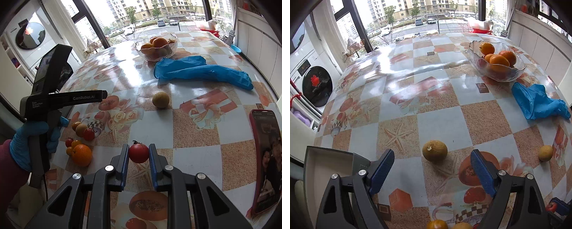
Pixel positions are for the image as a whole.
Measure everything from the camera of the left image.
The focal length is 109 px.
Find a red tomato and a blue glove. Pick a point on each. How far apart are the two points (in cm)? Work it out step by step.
Red tomato: at (138, 153), depth: about 10.6 cm
Blue glove: at (202, 70), depth: about 16.0 cm
Difference in the image plane: about 17.4 cm
Depth difference = 16.0 - 10.6 = 5.4 cm
Distance = sqrt(difference in the image plane^2 + depth difference^2) = sqrt(17.4^2 + 5.4^2) = 18.2 cm
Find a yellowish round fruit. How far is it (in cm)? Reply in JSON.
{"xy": [160, 99], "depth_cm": 15.7}
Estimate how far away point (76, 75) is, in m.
0.455
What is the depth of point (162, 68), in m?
0.197
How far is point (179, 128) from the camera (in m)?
0.143
